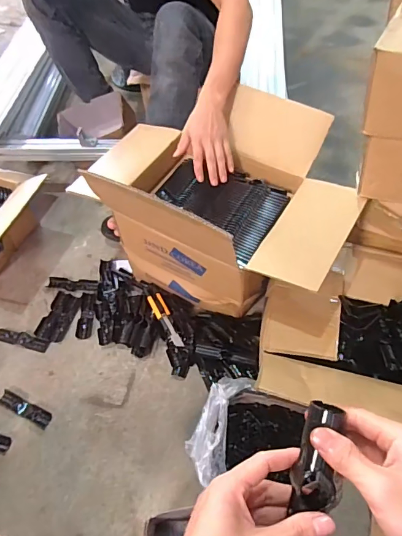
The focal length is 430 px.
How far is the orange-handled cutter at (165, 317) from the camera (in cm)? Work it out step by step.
Edge pixels: (151, 294), (180, 347)
True span across the view ~ 13.8 cm
Apparent span = sqrt((180 - 151)**2 + (347 - 294)**2) = 60 px
Depth = focal length * true span / apparent span = 430 * 13.8 / 60 = 98.9 cm
